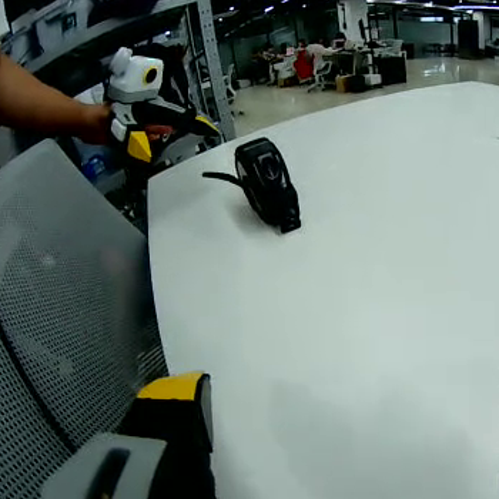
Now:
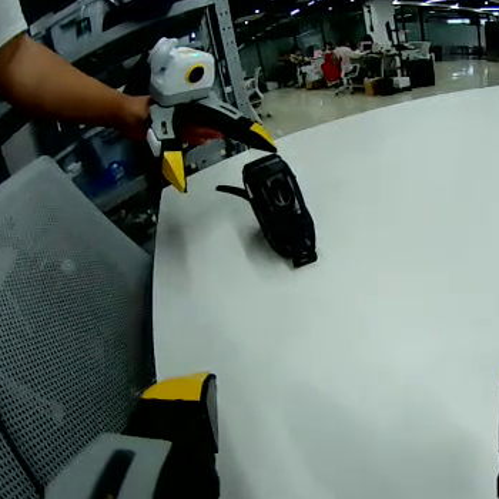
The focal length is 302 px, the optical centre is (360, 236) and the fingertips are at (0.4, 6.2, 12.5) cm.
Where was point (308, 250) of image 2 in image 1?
[294, 217]
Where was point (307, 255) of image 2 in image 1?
[293, 221]
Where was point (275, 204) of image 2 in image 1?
[266, 178]
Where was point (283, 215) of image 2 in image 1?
[271, 189]
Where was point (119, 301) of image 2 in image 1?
[120, 275]
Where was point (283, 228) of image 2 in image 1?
[272, 200]
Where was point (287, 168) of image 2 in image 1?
[275, 149]
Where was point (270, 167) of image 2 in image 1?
[260, 147]
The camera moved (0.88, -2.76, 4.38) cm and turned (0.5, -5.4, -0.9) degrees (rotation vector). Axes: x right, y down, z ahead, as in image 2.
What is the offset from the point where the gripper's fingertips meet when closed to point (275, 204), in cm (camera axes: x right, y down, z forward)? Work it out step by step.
Same point in image 1: (266, 178)
Lens distortion: small
Corrected for the turn = (266, 178) rotated by (-0.5, 5.4, 0.9) degrees = (297, 181)
Disparity in y = 181 - 204 = -23 px
Pixels from centre = 181 - 236 = -55 px
Depth = (focal length * move down - pixels from centre * move ahead) / disparity = (302 * (-2.76) - (-55) * 4.38) / (-23) = (-833.52 - (-240.9)) / (-23) = -592.62 / (-23) = 25.8 cm
Right of the camera ≈ -7.4 cm
Down from the camera ≈ -2.8 cm
Offset = (right, down, depth) - fingertips = (-7.4, -2.8, 25.8) - (0.4, 6.2, 12.5) = (-7.8, -9.0, 13.3) cm
Between the fingers? no
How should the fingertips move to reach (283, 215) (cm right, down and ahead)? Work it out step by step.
Same point in image 1: (271, 189)
Lens distortion: too large to triangulate
Depth ≈ 26.4 cm
Right of the camera ≈ -6.9 cm
Down from the camera ≈ -1.8 cm
Offset = (right, down, depth) - fingertips = (-6.9, -1.8, 26.4) - (0.4, 6.2, 12.5) = (-7.3, -8.0, 13.9) cm
Between the fingers? no
